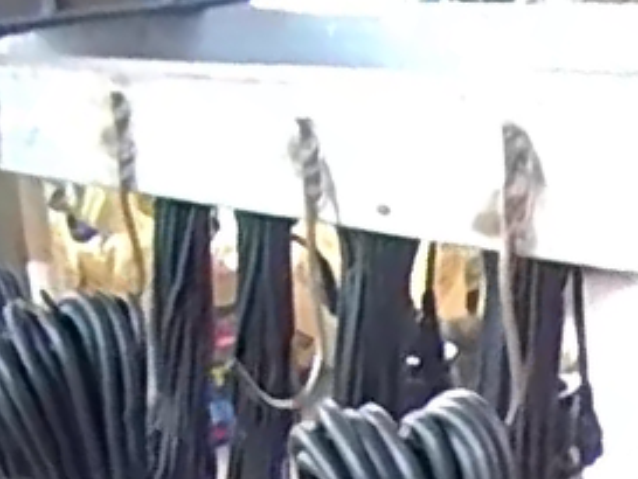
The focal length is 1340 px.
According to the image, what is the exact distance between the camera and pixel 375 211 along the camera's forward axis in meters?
0.506

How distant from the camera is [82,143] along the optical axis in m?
0.684

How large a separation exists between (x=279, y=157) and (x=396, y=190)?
0.238 feet

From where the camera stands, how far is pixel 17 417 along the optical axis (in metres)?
0.596

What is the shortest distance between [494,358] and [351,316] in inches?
4.75

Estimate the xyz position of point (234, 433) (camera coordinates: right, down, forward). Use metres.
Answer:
(-0.067, 0.153, 1.054)

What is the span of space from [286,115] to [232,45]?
424 millimetres

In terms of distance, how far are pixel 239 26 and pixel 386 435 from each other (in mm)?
543

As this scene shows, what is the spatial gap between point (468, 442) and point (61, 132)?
31.2cm

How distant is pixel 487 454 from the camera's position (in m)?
0.444

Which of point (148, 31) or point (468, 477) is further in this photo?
point (148, 31)

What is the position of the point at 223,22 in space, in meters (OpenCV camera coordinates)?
(-0.067, -0.152, 0.941)

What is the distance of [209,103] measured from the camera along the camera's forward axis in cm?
54.9

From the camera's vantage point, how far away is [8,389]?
0.586 metres

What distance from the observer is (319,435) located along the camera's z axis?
17.45 inches

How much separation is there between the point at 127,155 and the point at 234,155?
57 mm

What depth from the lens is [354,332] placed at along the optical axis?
982 millimetres

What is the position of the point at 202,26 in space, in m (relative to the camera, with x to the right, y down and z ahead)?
(-0.082, -0.148, 0.939)

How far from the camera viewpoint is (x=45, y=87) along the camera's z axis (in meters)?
0.644
